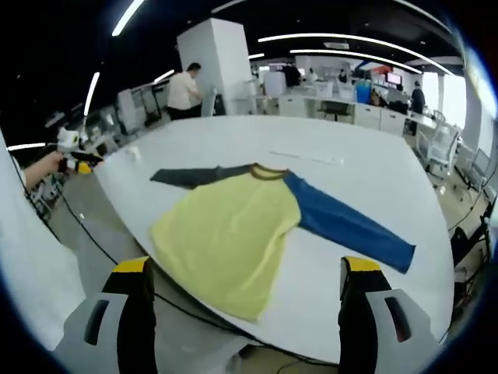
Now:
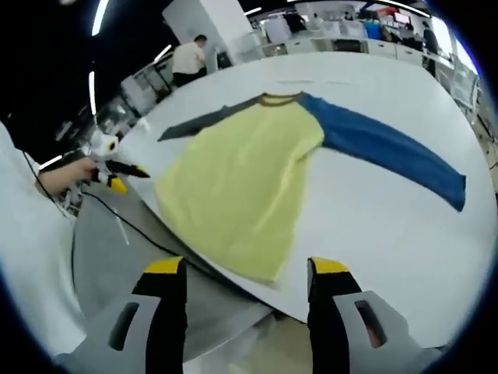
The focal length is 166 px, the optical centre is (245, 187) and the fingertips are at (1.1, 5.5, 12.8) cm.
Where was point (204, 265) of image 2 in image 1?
[196, 306]
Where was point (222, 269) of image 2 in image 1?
[213, 308]
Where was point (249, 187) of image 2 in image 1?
[240, 252]
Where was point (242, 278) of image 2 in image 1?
[231, 317]
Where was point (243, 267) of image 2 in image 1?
[232, 309]
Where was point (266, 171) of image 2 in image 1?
[254, 242]
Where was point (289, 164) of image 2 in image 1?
[273, 239]
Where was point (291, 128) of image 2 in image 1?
[276, 206]
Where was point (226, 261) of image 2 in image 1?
[218, 304]
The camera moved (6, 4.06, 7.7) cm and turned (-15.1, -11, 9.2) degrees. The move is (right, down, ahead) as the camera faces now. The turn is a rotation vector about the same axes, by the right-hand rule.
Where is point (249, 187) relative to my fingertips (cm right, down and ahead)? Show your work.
In image 1: (240, 252)
Lens distortion: small
Corrected for the turn = (240, 252) rotated by (15.1, 11, -9.2) degrees = (278, 203)
Parallax in x = 278 - 249 = 29 px
Pixels from centre = 278 - 245 = 33 px
Depth = (focal length * move right - pixels from centre * move ahead) / parallax = (166 * 6 - 33 * 7.7) / 29 = (996 - 254.1) / 29 = 741.9 / 29 = 25.6 cm
Right of the camera = (x - centre x) * depth / focal length = (249 - 245) * 25.6 / 166 = 0.6 cm
Down from the camera = (y - centre y) * depth / focal length = (187 - 187) * 25.6 / 166 = 0.0 cm
From the fingertips = (right, down, depth) - fingertips = (0.6, 0.0, 25.6) - (1.1, 5.5, 12.8) = (-0.5, -5.5, 12.8) cm
Is that point where the fingertips would close? no
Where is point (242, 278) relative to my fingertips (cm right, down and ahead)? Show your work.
In image 1: (231, 317)
Lens distortion: too large to triangulate
Depth ≈ 18.1 cm
Right of the camera ≈ -0.4 cm
Down from the camera ≈ 11.2 cm
From the fingertips = (right, down, depth) - fingertips = (-0.4, 11.2, 18.1) - (1.1, 5.5, 12.8) = (-1.5, 5.7, 5.3) cm
Is that point where the fingertips would close? no
